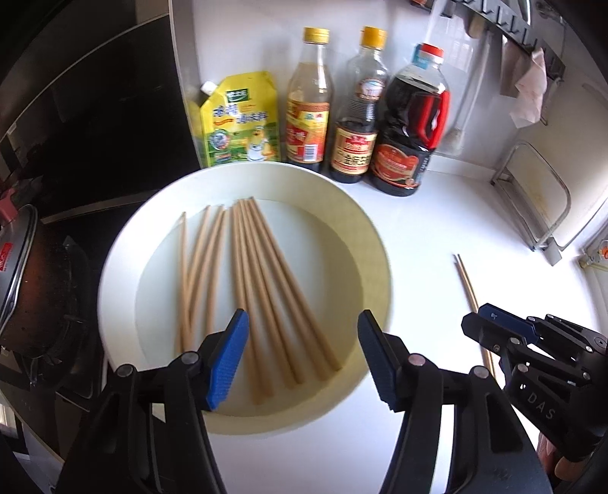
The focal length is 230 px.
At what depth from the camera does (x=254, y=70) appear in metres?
0.269

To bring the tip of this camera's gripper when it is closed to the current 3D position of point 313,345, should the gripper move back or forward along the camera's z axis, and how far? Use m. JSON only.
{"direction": "forward", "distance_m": 0.077}

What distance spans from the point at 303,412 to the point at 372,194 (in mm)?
333

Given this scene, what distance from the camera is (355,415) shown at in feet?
0.620

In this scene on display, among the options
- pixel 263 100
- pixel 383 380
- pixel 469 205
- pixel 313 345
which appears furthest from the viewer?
pixel 469 205

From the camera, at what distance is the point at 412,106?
244 millimetres

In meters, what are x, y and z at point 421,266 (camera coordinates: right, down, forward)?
(0.162, 0.017, 0.293)

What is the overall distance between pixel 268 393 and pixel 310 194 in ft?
0.741

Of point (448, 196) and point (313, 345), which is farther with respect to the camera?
point (448, 196)

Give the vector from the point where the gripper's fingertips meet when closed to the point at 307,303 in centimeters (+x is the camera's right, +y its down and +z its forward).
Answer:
(0.4, 1.4, 10.1)

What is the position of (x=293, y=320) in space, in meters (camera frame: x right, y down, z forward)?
(-0.010, 0.064, 0.223)

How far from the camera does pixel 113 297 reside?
0.588ft

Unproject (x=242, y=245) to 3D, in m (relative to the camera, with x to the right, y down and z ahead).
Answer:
(-0.070, -0.010, 0.262)

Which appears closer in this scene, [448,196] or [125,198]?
[125,198]

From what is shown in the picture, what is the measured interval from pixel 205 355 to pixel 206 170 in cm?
24.6

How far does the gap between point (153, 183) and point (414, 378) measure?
429mm

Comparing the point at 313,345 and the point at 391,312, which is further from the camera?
the point at 313,345

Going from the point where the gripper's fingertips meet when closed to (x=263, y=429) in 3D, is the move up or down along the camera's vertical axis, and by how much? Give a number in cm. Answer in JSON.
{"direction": "down", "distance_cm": 8.6}

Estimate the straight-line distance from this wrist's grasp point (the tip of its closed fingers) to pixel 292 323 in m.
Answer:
0.096

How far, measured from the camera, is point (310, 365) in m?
0.198

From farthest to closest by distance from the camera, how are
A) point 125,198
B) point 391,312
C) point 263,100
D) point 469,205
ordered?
point 469,205 > point 125,198 > point 263,100 > point 391,312

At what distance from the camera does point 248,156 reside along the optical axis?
1.167 ft

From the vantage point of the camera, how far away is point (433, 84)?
0.211 metres

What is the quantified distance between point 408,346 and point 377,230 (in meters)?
0.138

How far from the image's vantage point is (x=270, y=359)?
19.9 centimetres

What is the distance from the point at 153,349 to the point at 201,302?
7.7cm

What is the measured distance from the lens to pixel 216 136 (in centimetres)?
32.7
